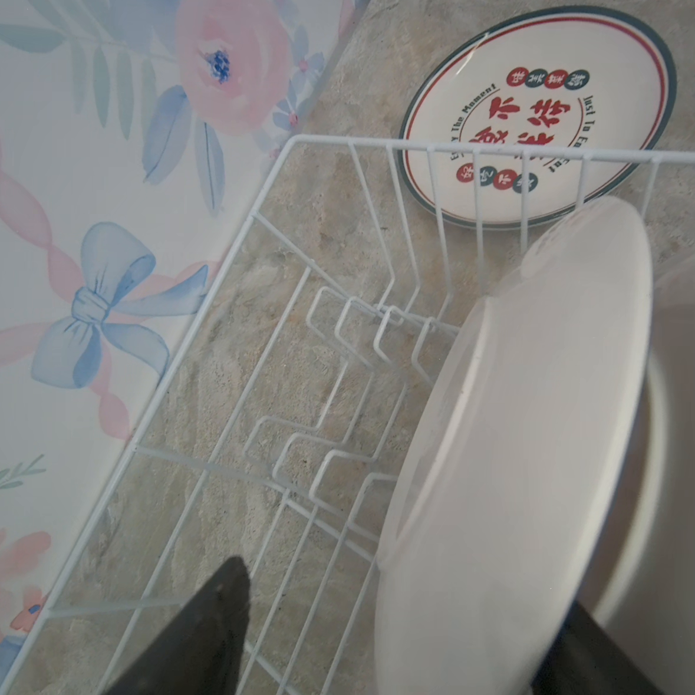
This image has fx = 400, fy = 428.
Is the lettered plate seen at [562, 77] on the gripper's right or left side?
right
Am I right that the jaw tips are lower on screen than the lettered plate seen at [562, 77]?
yes
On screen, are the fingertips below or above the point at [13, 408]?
below
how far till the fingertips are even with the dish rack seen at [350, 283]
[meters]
0.270 meters
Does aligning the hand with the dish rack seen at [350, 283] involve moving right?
no
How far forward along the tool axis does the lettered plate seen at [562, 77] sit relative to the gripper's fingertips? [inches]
12.3 inches
